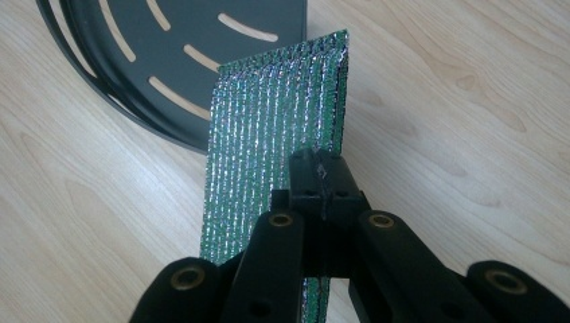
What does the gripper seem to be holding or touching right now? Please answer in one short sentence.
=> The gripper seems to be holding a flat, shiny green and silver ribbed pad that looks like a scrubbing sponge.
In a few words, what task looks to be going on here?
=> Moving a scrubbing pad
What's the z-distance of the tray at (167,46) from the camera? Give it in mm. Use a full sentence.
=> The tray at (167,46) is at a depth of 250 mm.
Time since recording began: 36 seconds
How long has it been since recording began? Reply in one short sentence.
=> It has been 36 seconds since recording began.
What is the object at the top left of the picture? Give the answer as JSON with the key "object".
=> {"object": "dark tray with slots"}
